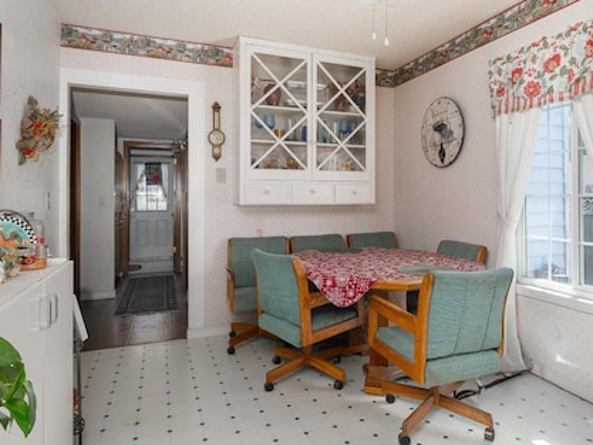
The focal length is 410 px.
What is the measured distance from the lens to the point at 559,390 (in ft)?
8.17

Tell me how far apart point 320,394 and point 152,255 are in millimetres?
6323

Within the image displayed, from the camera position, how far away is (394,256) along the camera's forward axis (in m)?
3.20

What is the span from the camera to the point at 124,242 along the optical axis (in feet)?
22.2

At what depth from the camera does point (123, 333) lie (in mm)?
4128

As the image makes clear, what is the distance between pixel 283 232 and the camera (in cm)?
400

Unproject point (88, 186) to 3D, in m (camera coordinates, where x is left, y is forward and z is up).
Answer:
(2.62, 5.60, 0.47)

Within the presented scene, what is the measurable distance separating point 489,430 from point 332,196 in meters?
2.27

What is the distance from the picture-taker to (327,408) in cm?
248

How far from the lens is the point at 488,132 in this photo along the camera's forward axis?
2.97 metres

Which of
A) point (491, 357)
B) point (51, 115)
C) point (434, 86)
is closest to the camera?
point (491, 357)

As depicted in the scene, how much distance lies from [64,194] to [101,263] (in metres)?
2.26

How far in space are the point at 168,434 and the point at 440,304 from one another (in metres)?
1.62

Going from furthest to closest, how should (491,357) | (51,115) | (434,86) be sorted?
(434,86) > (51,115) > (491,357)

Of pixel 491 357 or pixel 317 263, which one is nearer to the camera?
pixel 491 357

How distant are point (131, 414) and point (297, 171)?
2.16 meters

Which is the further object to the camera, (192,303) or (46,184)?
(192,303)

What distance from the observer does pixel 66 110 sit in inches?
136

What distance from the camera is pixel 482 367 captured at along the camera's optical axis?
202 cm

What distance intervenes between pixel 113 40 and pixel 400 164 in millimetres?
2846

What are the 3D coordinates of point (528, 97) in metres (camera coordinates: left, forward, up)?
(-1.57, 2.53, 0.85)

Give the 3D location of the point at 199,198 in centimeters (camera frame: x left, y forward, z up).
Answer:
(85, 382, 23)

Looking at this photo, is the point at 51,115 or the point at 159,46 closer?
the point at 51,115
